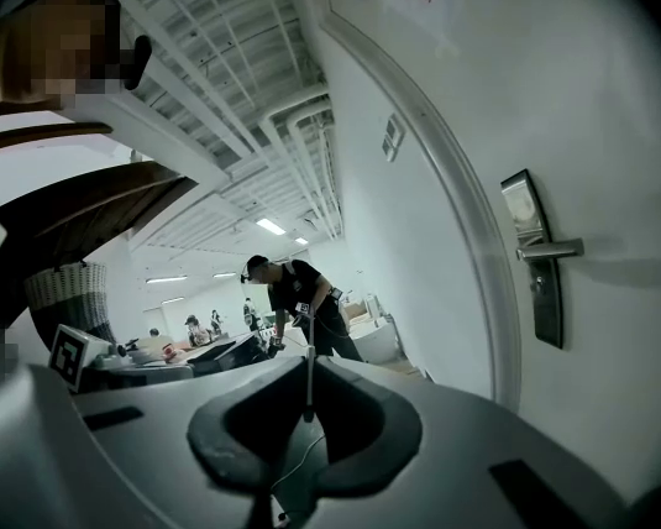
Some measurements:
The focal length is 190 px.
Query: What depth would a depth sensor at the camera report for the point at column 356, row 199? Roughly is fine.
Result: 6 ft
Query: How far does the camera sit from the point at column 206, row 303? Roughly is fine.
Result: 12 ft
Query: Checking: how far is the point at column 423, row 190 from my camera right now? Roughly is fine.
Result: 2 ft
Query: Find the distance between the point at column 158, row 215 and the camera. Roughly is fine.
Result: 5 ft
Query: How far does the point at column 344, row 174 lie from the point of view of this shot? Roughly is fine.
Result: 6 ft
